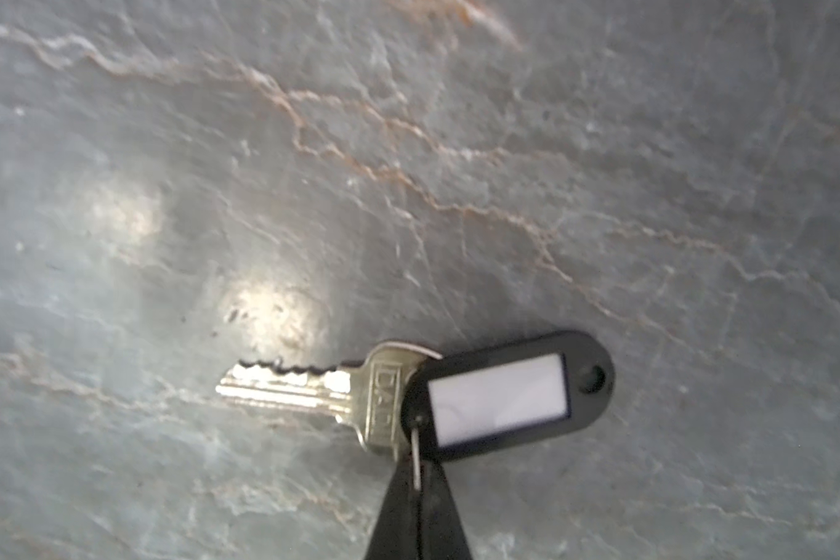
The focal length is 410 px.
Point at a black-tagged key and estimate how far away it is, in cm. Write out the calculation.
Pixel: (492, 398)
Edge pixels: (401, 419), (614, 372)
Size in the image = √((614 - 401)² + (419 - 372)²) = 218 px
Real size ≈ 4.9 cm
Distance from the camera = focal length × real size / size in the image = 410 × 4.9 / 218 = 9.2 cm
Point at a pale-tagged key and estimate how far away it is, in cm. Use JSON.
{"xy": [353, 393], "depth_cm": 9.6}
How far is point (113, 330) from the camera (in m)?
0.093
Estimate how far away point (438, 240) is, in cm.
8.8
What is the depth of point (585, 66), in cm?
8.0
